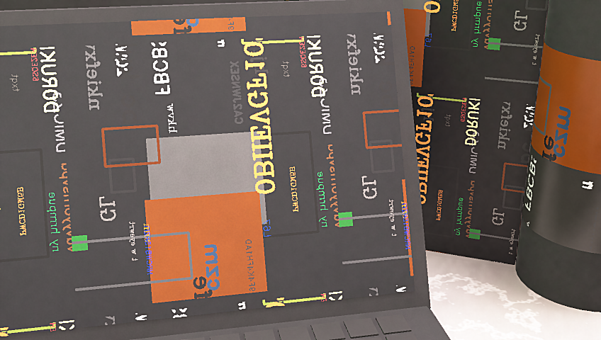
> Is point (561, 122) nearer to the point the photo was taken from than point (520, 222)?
yep
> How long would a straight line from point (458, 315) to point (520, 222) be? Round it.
The segment joining point (458, 315) and point (520, 222) has a length of 9 cm.
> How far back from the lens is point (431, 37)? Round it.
The estimated depth of point (431, 37) from the camera is 48 cm.
